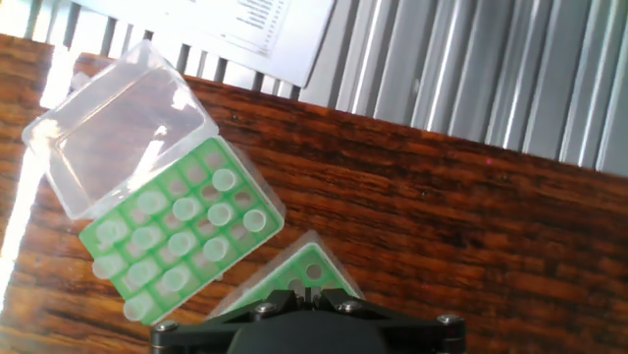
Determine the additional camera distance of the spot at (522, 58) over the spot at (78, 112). 4.0 inches.
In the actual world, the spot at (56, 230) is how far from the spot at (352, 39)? 14.3 inches.
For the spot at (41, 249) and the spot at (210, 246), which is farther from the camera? The spot at (41, 249).
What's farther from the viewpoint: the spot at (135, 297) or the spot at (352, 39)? The spot at (352, 39).
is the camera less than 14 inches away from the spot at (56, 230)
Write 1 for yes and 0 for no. 0
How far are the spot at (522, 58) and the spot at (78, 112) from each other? 16.8 inches.
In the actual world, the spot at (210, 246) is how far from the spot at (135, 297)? 2.4 inches.
